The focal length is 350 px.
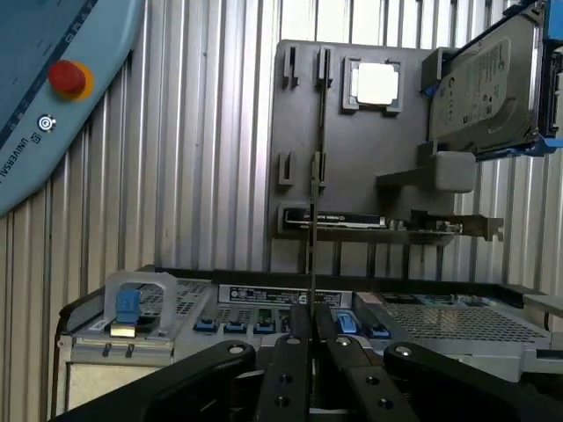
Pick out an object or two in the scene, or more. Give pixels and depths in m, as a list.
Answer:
- teach pendant [53,97]: 0.336 m
- hard drive [483,83]: 0.288 m
- processor [376,83]: 0.365 m

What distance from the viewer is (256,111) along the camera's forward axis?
0.38 metres

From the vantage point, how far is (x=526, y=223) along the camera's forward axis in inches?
15.80

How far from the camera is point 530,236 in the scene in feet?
1.32

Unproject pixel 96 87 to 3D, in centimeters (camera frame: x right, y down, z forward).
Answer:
(-18.1, -12.6, 33.7)

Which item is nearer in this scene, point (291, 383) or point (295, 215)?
point (291, 383)

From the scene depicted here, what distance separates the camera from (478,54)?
0.30m

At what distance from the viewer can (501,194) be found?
1.309ft

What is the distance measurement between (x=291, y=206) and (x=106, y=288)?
17.6 cm

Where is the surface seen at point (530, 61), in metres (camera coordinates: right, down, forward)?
(0.175, -0.108, 0.241)

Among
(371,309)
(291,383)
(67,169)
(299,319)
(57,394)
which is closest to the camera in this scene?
(291,383)

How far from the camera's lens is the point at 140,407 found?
7.3 cm

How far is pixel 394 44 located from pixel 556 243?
30.0cm

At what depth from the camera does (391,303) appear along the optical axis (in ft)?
1.10

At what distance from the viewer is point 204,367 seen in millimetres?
91

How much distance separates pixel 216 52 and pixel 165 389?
37.3 cm

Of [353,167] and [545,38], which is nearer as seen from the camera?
[545,38]

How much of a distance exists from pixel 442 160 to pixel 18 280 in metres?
0.43
